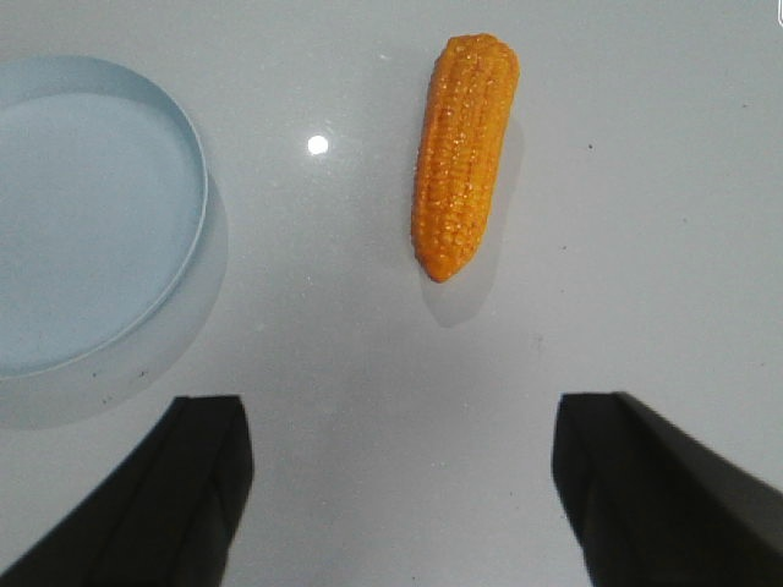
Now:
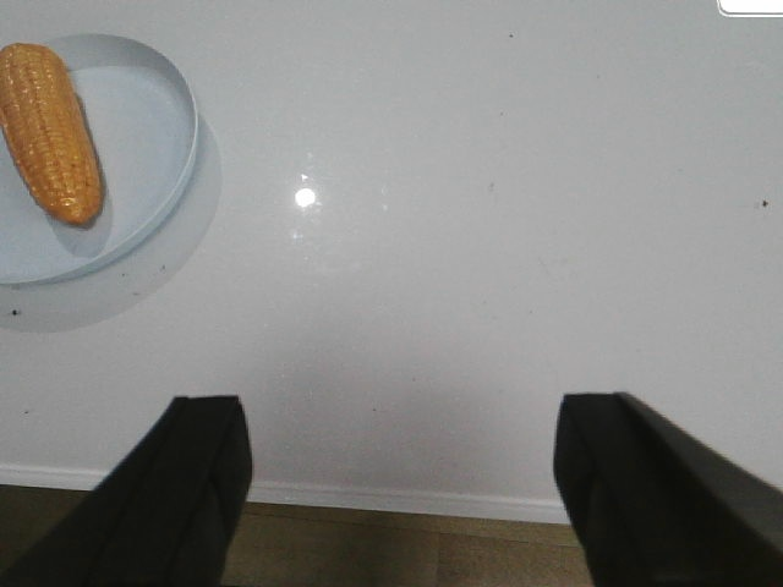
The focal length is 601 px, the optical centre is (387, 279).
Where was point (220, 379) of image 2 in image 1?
hidden
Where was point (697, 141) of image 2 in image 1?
out of view
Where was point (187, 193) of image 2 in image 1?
[185, 276]
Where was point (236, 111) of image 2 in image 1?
[254, 178]
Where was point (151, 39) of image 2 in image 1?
[164, 64]
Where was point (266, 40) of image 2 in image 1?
[300, 89]
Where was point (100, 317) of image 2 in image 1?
[66, 421]
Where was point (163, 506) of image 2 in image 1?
on the gripper
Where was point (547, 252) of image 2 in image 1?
hidden
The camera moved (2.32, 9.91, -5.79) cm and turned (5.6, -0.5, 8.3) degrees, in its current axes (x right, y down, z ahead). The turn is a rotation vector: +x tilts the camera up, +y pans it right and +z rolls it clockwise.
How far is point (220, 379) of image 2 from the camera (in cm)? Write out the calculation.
In image 1: hidden, so can't triangulate
Estimated depth ≈ 32.9 cm
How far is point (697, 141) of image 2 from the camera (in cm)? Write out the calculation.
In image 1: out of view, so can't triangulate
Estimated depth ≈ 36.5 cm
